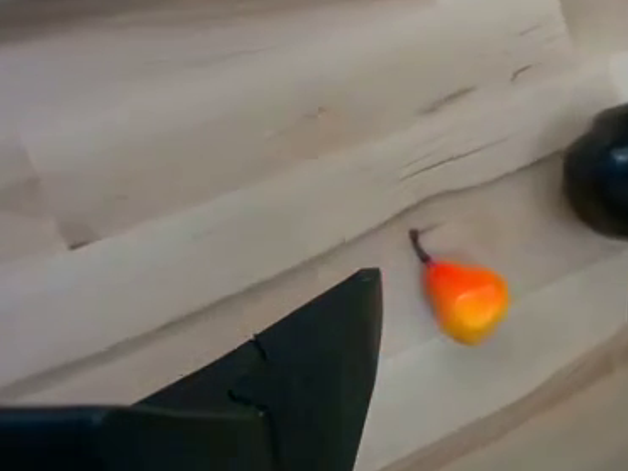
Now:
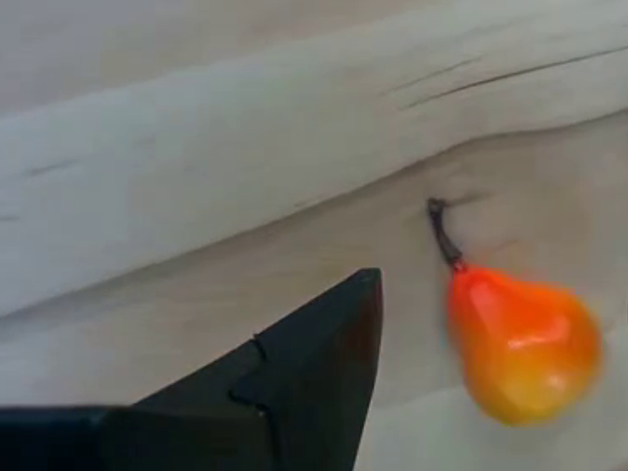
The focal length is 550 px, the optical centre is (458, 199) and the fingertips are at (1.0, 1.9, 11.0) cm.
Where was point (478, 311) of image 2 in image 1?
[440, 285]
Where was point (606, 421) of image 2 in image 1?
[528, 339]
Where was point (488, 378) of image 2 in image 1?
[449, 320]
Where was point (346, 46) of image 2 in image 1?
[359, 156]
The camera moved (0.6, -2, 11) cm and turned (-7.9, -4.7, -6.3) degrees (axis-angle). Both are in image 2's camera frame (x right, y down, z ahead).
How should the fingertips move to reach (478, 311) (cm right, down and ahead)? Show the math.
Same point in image 1: (440, 285)
Lens distortion: small
Without the rotation = (440, 285) rotated by (7.9, 4.7, 6.3) degrees = (480, 209)
Shift in y = 209 − 311 = -102 px
Pixels from centre = 209 − 199 = 10 px
Depth = (focal length × move down − pixels from centre × move ahead) ÷ shift = (550 × (-2) − 10 × 11) ÷ (-102) = (-1100 − 110) ÷ (-102) = -1210 ÷ (-102) = 11.9 cm
Right of the camera = (x − centre x) × depth ÷ focal length = (478 − 458) × 11.9 ÷ 550 = 0.4 cm
Down from the camera = (y − centre y) × depth ÷ focal length = (311 − 199) × 11.9 ÷ 550 = 2.4 cm
From the fingertips = (right, down, depth) − fingertips = (0.4, 2.4, 11.9) − (1.0, 1.9, 11.0) = (-0.6, 0.5, 0.9) cm
Between the fingers? maybe
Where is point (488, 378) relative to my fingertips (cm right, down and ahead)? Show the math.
Same point in image 1: (449, 320)
Lens distortion: small
Without the rotation = (449, 320) rotated by (7.9, 4.7, 6.3) degrees = (485, 243)
Shift in y = 243 − 378 = -135 px
Pixels from centre = 243 − 199 = 44 px
Depth = (focal length × move down − pixels from centre × move ahead) ÷ shift = (550 × (-2) − 44 × 11) ÷ (-135) = (-1100 − 484) ÷ (-135) = -1584 ÷ (-135) = 11.7 cm
Right of the camera = (x − centre x) × depth ÷ focal length = (488 − 458) × 11.7 ÷ 550 = 0.6 cm
Down from the camera = (y − centre y) × depth ÷ focal length = (378 − 199) × 11.7 ÷ 550 = 3.8 cm
From the fingertips = (right, down, depth) − fingertips = (0.6, 3.8, 11.7) − (1.0, 1.9, 11.0) = (-0.4, 1.9, 0.7) cm
Between the fingers? no
